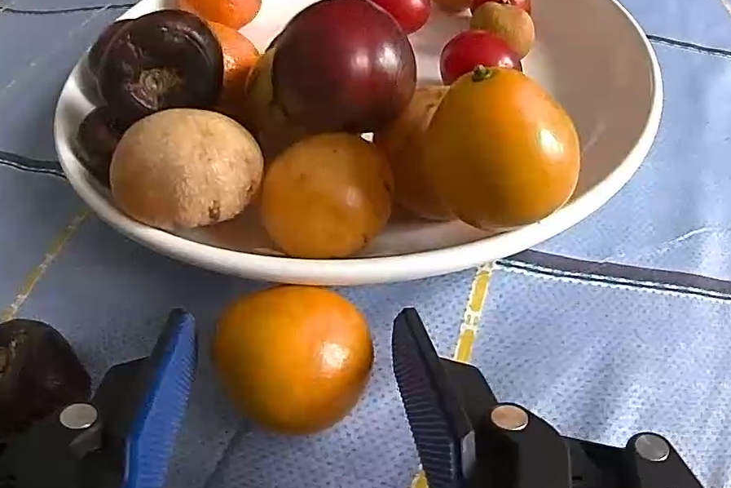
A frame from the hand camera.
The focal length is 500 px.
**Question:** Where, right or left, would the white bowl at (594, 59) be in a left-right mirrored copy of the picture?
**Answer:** Left

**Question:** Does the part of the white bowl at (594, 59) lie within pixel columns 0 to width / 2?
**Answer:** No

